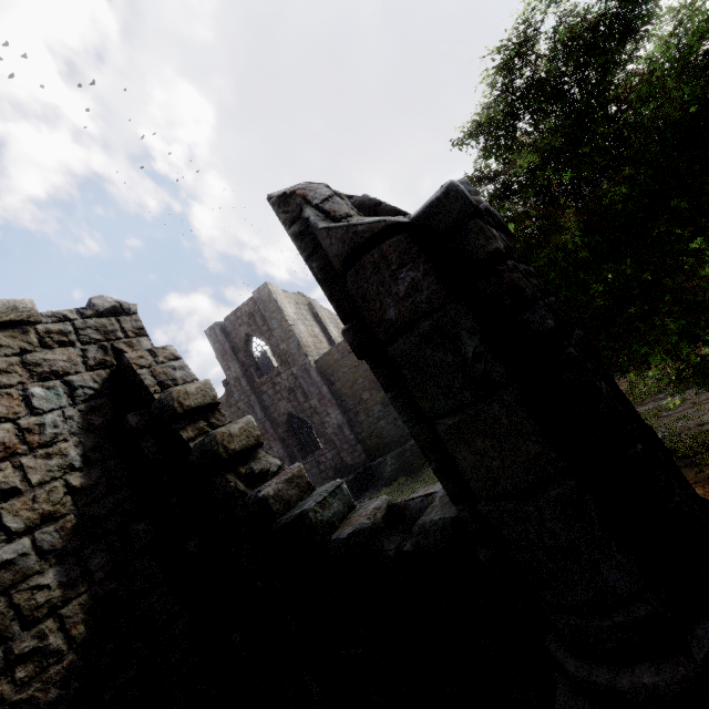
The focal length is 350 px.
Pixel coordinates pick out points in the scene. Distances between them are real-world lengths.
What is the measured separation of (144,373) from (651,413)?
39.9 ft

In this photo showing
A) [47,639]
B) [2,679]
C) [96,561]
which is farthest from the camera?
[96,561]

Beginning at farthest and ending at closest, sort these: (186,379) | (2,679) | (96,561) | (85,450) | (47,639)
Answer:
(186,379) → (85,450) → (96,561) → (47,639) → (2,679)

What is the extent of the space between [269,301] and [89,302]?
16470 millimetres

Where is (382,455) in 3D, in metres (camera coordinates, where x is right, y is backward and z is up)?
(1.63, -20.47, -5.85)

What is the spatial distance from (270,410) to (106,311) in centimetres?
1741

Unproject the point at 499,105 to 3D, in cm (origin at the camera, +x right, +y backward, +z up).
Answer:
(218, -536, 376)

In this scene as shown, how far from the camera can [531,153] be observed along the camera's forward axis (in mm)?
4754

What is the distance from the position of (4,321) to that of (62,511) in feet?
9.27

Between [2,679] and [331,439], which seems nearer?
[2,679]

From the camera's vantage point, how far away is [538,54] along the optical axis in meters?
5.00

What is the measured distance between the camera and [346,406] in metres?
21.3

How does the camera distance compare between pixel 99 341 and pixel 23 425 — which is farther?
pixel 99 341

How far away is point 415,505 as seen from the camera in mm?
3963

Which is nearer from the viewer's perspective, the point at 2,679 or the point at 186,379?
the point at 2,679

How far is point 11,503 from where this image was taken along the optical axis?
4.24 metres

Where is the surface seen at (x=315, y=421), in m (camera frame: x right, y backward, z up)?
(-2.44, -21.97, -4.15)

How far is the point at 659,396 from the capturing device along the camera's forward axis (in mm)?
10484

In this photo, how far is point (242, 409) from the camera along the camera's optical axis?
2341cm

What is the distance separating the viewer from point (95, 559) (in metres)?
4.48

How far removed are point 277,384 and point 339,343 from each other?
200 inches

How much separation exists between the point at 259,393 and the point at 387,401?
8.60m

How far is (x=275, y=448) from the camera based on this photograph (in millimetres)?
22656
